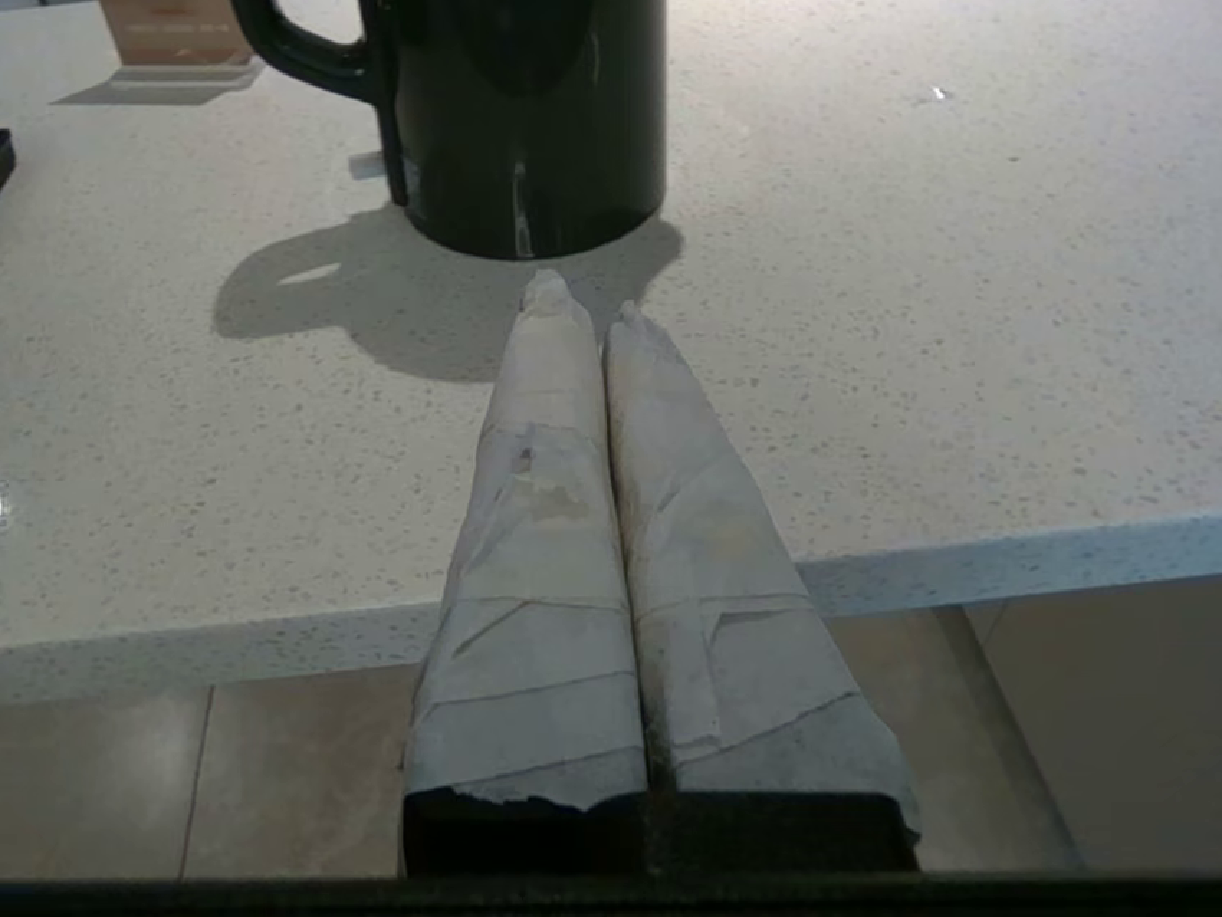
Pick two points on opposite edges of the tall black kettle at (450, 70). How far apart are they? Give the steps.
Actual size ≈ 17.2 cm
Edges: (279, 70), (664, 70)
Size in the image = 664 - 279 = 385 px
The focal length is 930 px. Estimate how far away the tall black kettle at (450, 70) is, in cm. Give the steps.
Depth = focal length * actual size / size in the image = 930 * 17.2 / 385 = 41.5 cm
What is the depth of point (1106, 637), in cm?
89.2
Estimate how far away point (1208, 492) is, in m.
0.324
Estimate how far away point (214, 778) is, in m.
1.146
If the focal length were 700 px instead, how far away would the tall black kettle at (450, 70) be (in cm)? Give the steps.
Depth = focal length * actual size / size in the image = 700 * 17.2 / 385 = 31.3 cm
